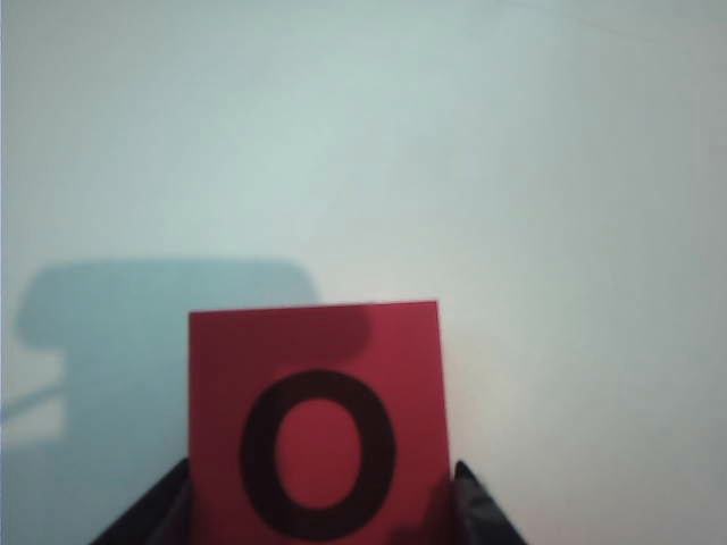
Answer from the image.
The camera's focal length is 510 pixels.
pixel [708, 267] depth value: 160 millimeters
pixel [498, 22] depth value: 170 millimeters
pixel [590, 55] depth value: 170 millimeters
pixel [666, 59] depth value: 171 millimeters
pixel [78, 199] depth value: 153 millimeters
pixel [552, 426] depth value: 150 millimeters
